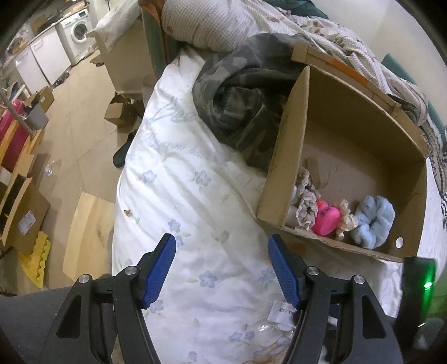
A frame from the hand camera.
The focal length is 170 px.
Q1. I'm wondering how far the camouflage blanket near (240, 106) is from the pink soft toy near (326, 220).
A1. Best guess: 19.0 cm.

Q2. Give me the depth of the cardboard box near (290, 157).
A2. The depth is 14.6 cm.

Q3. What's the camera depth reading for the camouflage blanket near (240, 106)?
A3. The camera is 22.2 cm from the camouflage blanket near (240, 106).

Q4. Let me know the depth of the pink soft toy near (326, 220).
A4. The camera is 18.6 cm from the pink soft toy near (326, 220).

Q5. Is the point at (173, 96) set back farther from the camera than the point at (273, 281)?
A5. Yes.

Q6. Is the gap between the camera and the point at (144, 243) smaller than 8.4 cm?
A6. No.

